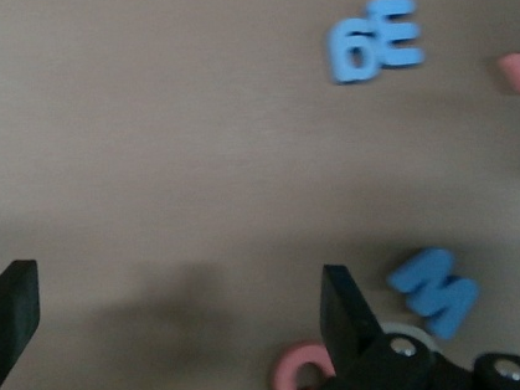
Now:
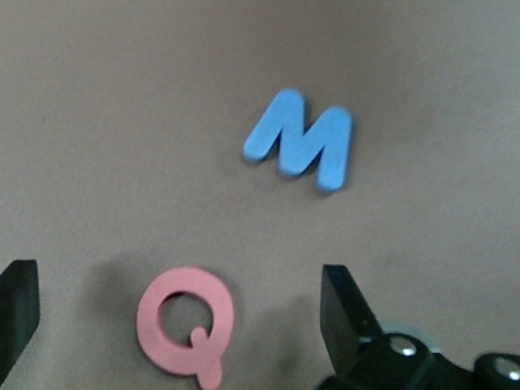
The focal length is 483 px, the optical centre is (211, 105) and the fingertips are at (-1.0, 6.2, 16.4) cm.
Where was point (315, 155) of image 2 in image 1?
[441, 309]
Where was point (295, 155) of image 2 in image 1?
[427, 302]
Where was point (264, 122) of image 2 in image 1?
[416, 267]
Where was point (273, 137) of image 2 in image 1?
[419, 282]
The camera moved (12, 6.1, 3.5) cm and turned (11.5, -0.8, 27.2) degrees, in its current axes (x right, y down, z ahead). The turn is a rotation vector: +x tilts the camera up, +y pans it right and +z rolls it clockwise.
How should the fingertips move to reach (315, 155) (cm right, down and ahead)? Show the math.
In image 1: (441, 309)
Lens distortion: small
With the camera's turn undone = (441, 309) rotated by (-11.5, 0.8, -27.2) degrees = (568, 284)
Shift in x = 568 − 315 = 253 px
Pixels from centre = 568 − 211 = 357 px
Depth = (focal length × move right − pixels from centre × move ahead) ÷ shift = (483 × 12 − 357 × 3.5) ÷ 253 = (5796 − 1249.5) ÷ 253 = 4546.5 ÷ 253 = 18.0 cm
Right of the camera = (x − centre x) × depth ÷ focal length = (315 − 211) × 18.0 ÷ 483 = 3.9 cm
Down from the camera = (y − centre y) × depth ÷ focal length = (155 − 105) × 18.0 ÷ 483 = 1.9 cm
Offset = (right, down, depth) − fingertips = (3.9, 1.9, 18.0) − (-1.0, 6.2, 16.4) = (4.9, -4.3, 1.6) cm
If I closed now, would that point be between the fingertips? no
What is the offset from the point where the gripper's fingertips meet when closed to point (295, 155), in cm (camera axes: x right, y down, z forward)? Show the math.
In image 1: (427, 302)
Lens distortion: small
With the camera's turn undone = (427, 302) rotated by (-11.5, 0.8, -27.2) degrees = (550, 284)
Shift in x = 550 − 295 = 255 px
Pixels from centre = 550 − 211 = 339 px
Depth = (focal length × move right − pixels from centre × move ahead) ÷ shift = (483 × 12 − 339 × 3.5) ÷ 255 = (5796 − 1186.5) ÷ 255 = 4609.5 ÷ 255 = 18.1 cm
Right of the camera = (x − centre x) × depth ÷ focal length = (295 − 211) × 18.1 ÷ 483 = 3.1 cm
Down from the camera = (y − centre y) × depth ÷ focal length = (155 − 105) × 18.1 ÷ 483 = 1.9 cm
Offset = (right, down, depth) − fingertips = (3.1, 1.9, 18.1) − (-1.0, 6.2, 16.4) = (4.1, -4.3, 1.7) cm
If I closed now, would that point be between the fingertips? no
